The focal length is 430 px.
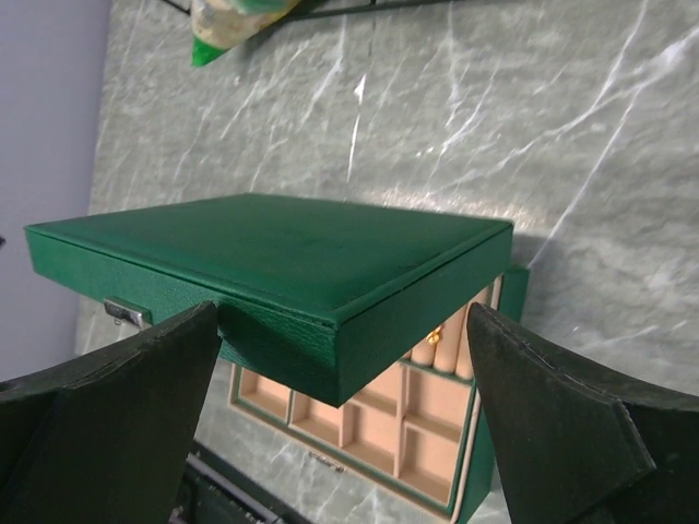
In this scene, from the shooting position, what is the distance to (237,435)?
48.1 cm

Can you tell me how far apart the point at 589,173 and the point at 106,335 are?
2.209ft

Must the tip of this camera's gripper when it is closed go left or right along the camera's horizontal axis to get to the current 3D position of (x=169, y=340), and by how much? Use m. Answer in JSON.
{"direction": "left", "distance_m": 0.043}

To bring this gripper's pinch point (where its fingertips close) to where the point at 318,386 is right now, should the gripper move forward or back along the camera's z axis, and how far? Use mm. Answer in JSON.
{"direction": "back", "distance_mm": 19}

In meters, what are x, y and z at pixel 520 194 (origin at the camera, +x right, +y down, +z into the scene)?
(0.119, -0.047, 0.313)

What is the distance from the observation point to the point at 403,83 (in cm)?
36.8

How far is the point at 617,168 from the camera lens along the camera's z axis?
279 mm

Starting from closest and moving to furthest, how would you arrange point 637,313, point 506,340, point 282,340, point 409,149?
point 506,340
point 282,340
point 637,313
point 409,149

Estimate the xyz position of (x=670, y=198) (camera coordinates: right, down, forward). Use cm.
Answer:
(19.3, -3.8, 26.3)

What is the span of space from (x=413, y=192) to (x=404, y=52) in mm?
122

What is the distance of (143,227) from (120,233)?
14 mm

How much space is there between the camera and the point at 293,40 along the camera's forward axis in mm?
441

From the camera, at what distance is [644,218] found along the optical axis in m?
0.270

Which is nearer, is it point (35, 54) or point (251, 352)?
point (251, 352)

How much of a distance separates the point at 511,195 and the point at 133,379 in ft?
0.938

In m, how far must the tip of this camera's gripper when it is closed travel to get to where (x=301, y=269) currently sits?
0.025

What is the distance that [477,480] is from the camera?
289mm

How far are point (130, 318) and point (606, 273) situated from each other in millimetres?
280

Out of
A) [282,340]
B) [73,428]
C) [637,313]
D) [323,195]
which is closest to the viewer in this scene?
[73,428]

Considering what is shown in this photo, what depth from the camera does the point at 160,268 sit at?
0.167m

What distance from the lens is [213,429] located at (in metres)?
0.505

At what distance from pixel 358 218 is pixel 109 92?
599mm

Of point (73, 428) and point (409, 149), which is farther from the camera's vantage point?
point (409, 149)

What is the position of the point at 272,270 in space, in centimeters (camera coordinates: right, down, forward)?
(-3.2, 0.4, 16.1)

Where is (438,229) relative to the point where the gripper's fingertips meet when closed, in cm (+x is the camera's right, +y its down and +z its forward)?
(4.7, -3.4, 7.3)

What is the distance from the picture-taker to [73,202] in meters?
0.696

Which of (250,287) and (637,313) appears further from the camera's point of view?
(637,313)
